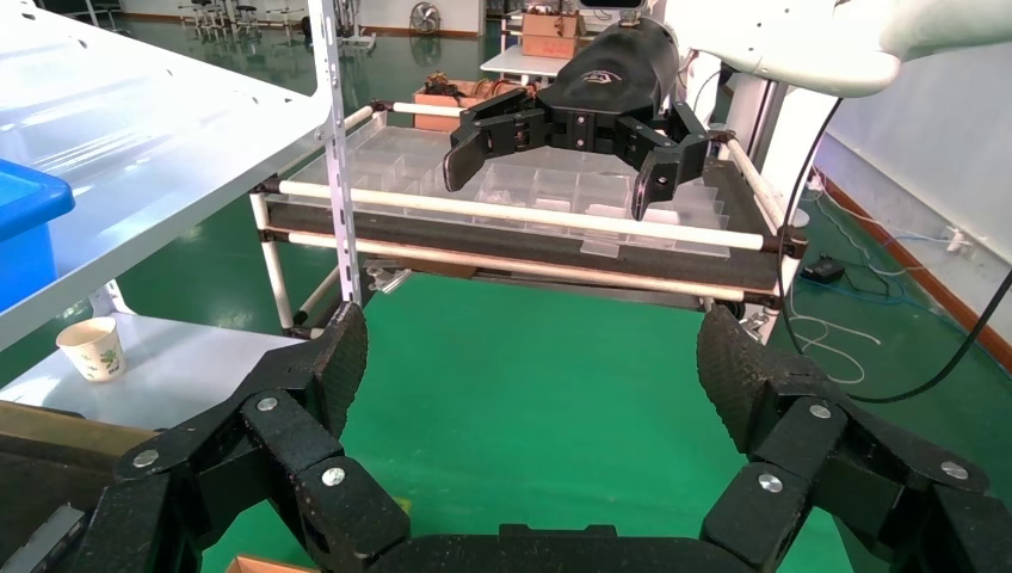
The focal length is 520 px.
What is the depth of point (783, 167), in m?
1.507
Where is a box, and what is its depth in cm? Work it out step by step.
Pixel: (553, 32)
Endpoints: (523, 37), (578, 37)
Span in the image = 578 - 523 = 55 px
True span ≈ 35.8 cm
Depth = focal length · true span / span in the image = 520 · 35.8 / 55 = 338.5 cm
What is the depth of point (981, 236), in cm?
209.6
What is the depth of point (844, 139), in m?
3.089
